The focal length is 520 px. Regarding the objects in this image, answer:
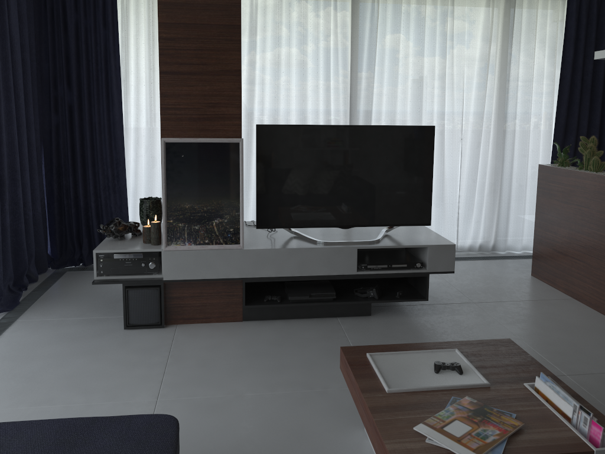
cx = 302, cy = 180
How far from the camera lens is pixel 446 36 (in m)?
4.83

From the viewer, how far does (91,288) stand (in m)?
4.06

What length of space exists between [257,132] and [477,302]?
2.03 m

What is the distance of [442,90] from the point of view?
4906 millimetres

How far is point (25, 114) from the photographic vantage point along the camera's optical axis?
13.0 ft

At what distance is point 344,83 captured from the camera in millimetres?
4840

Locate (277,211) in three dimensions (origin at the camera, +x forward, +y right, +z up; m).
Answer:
(3.53, -0.17, -0.21)

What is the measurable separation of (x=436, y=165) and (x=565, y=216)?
1.32 meters

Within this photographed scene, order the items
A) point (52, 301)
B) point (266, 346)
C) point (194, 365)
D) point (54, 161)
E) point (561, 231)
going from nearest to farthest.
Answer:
point (194, 365)
point (266, 346)
point (52, 301)
point (561, 231)
point (54, 161)

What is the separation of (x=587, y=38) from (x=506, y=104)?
1020 mm

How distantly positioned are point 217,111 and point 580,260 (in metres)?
2.84

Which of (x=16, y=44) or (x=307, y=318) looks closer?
(x=307, y=318)

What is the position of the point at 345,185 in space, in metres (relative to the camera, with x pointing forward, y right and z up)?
(3.57, 0.30, -0.04)

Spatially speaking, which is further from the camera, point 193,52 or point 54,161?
point 54,161

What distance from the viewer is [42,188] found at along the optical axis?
441 centimetres

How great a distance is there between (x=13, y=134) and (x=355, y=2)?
3.03m

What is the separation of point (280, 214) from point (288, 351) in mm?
917

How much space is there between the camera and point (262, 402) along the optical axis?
2.48 meters

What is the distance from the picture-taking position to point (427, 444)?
1.63 metres

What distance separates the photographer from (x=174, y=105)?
3.21 m

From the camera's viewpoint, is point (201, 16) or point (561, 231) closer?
point (201, 16)

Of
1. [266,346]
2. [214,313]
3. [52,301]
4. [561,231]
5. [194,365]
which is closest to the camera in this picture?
[194,365]

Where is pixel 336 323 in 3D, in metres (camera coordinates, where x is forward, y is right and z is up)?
(3.42, 0.22, -0.94)
